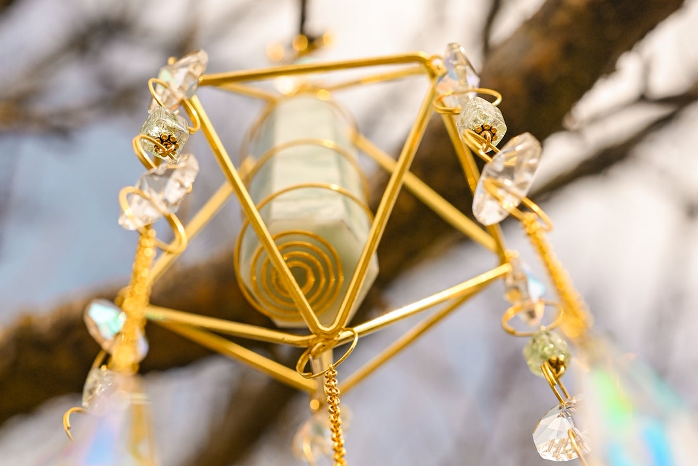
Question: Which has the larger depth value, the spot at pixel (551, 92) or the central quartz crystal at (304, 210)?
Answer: The spot at pixel (551, 92)

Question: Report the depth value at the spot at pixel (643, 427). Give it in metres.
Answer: 0.139 m

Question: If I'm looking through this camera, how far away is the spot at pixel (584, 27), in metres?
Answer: 0.235 m

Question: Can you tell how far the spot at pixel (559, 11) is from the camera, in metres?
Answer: 0.238 m

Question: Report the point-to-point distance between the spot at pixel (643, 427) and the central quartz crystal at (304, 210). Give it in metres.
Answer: 0.067 m

